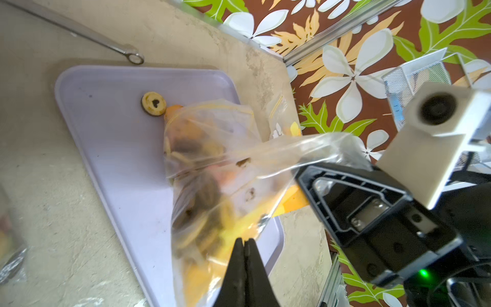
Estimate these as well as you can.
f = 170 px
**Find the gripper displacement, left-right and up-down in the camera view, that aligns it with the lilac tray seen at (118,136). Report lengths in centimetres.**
14.6 left, then 1.2 up

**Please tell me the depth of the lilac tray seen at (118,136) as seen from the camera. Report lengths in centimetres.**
20.0

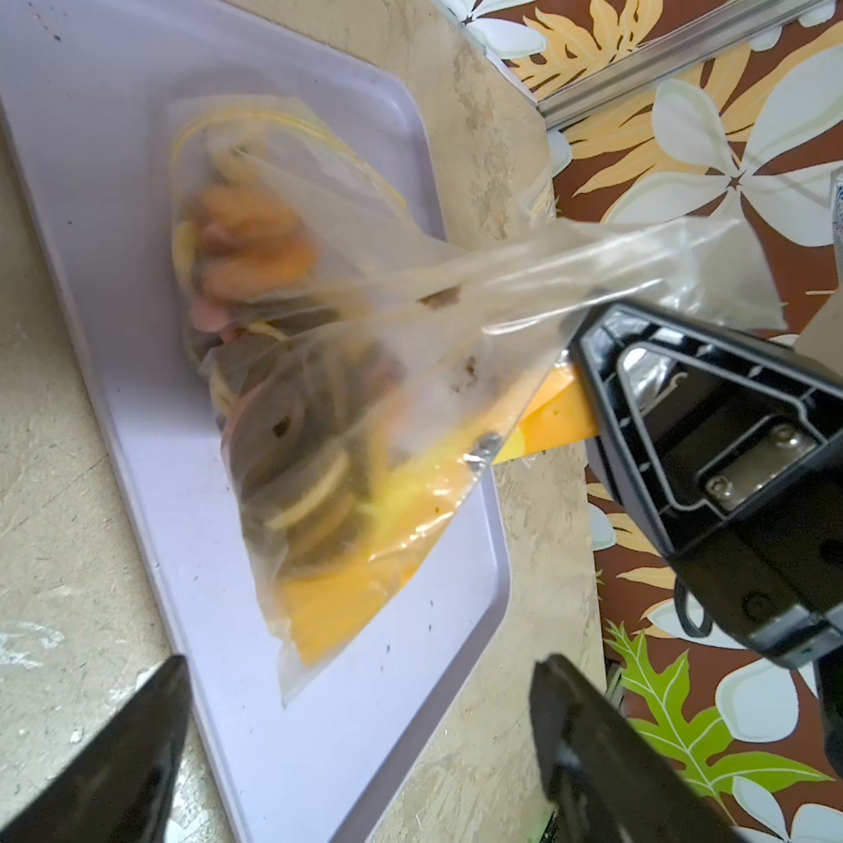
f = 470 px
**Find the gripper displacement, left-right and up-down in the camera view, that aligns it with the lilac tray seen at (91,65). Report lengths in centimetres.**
10.3 left, then 11.8 up

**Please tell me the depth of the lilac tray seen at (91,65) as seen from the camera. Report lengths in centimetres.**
17.6

